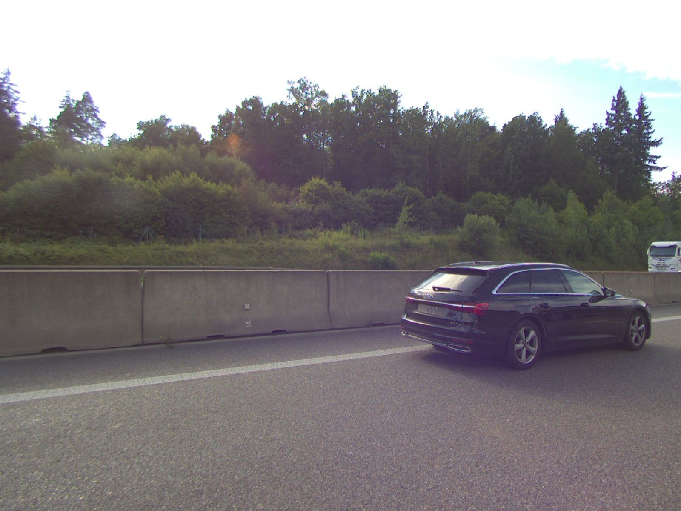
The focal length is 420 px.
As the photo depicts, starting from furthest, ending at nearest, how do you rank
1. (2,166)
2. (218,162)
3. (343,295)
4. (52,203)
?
(218,162)
(2,166)
(52,203)
(343,295)

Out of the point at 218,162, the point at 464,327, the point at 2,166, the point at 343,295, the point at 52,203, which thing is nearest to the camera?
the point at 464,327

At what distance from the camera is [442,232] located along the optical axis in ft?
140

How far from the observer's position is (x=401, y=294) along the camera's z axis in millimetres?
6096

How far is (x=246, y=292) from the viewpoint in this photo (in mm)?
7928

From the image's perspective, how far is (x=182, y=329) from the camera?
7.23 m

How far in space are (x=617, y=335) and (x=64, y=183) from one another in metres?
35.1

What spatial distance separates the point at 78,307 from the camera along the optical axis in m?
6.59

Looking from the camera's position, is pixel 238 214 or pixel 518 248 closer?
pixel 238 214

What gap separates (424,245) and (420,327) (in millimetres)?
35102

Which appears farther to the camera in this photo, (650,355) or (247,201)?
(247,201)

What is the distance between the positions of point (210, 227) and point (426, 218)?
26.2m

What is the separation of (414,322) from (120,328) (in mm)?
4670

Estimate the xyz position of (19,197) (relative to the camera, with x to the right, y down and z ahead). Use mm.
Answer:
(-21665, -3755, 28860)

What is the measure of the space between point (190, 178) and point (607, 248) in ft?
169

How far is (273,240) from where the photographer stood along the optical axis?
33414mm

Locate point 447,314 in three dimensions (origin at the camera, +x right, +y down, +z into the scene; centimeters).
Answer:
(146, 77, 569)

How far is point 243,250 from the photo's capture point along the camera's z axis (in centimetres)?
3055

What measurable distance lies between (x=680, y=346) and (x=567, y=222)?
5054 centimetres

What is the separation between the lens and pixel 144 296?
707 cm

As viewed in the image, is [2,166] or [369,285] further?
[2,166]

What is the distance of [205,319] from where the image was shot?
24.7ft

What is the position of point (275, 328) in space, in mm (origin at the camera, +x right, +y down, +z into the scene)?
(-1261, 1364, 8149)
